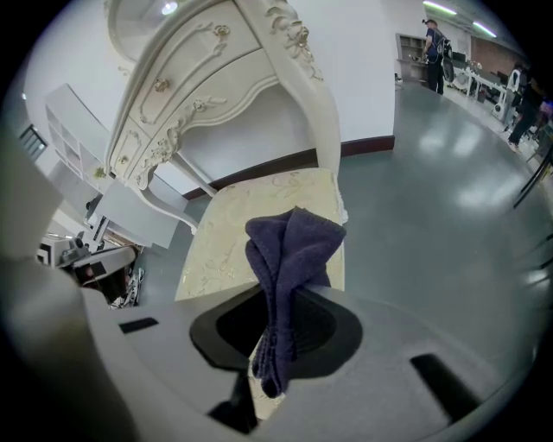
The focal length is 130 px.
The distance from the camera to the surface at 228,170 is 37 inches.
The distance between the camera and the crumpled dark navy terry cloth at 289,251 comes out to 4 inches.
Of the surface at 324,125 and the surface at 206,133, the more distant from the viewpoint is the surface at 206,133.
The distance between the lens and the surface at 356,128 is 23 inches.
